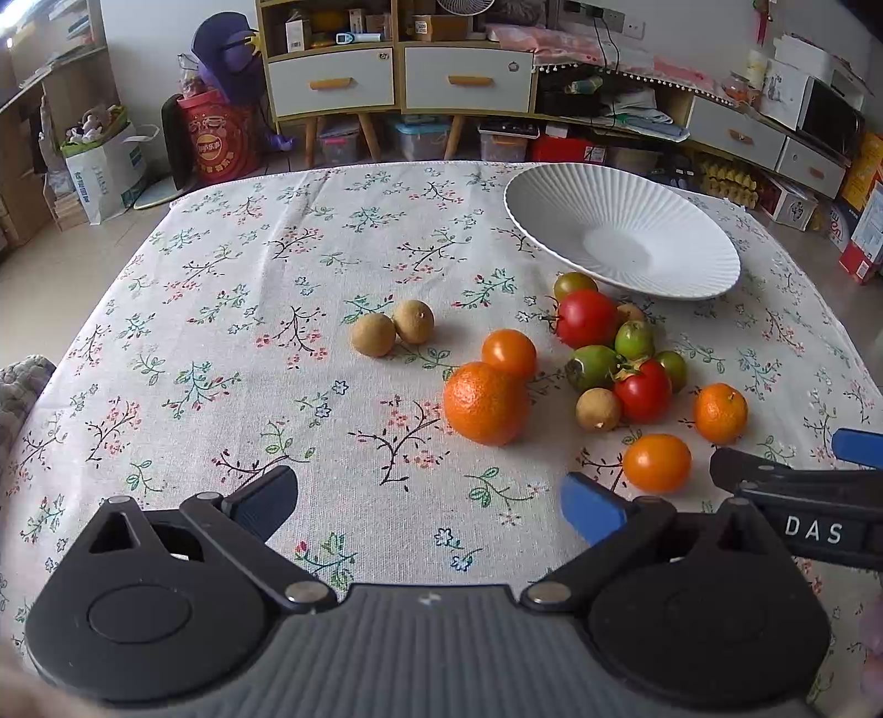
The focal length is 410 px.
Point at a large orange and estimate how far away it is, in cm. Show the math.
Pixel: (485, 402)
Edges: (445, 386), (525, 423)
Size in the image = √((525 − 445)² + (423 − 386)²) = 88 px
Physical size ≈ 4.3 cm
Depth = focal length × physical size / size in the image = 410 × 4.3 / 88 = 20.0 cm
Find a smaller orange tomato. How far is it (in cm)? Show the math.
Pixel: (507, 350)
Edges: (486, 339), (536, 364)
Size in the image = √((536 − 486)² + (364 − 339)²) = 56 px
Physical size ≈ 3.1 cm
Depth = focal length × physical size / size in the image = 410 × 3.1 / 56 = 22.7 cm
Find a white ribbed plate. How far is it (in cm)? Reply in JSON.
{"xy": [621, 228], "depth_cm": 33.9}
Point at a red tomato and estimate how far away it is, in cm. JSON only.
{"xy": [586, 315], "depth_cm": 23.8}
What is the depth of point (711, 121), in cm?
91.1
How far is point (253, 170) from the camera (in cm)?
117.3
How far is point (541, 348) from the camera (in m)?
0.252
